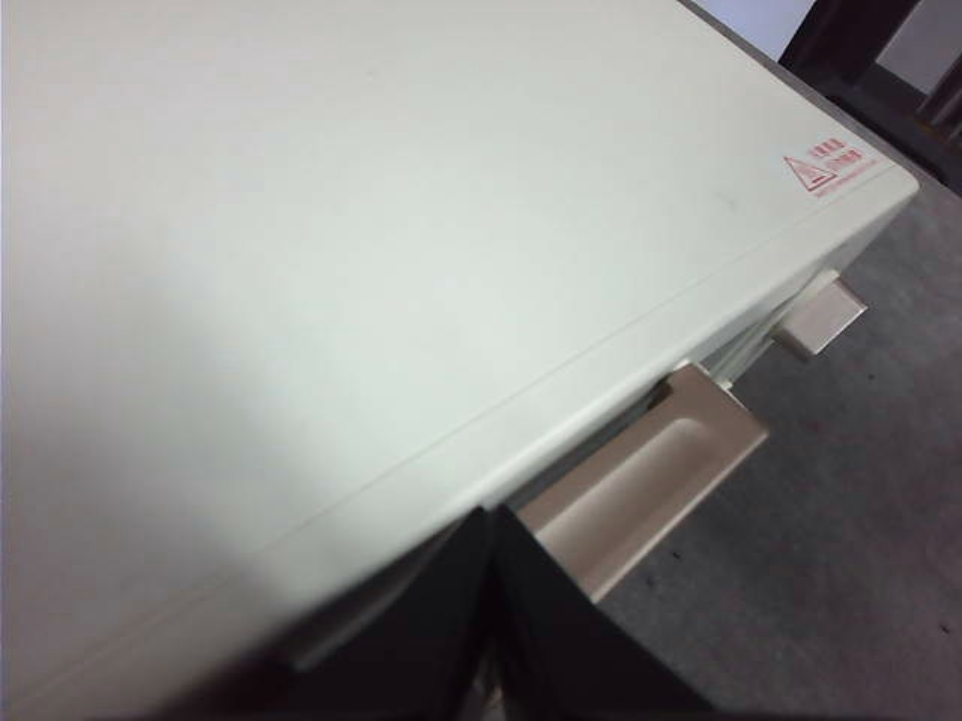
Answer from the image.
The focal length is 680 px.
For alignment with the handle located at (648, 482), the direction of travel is right.
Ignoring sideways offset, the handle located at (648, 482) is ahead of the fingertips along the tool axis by 23 millimetres.
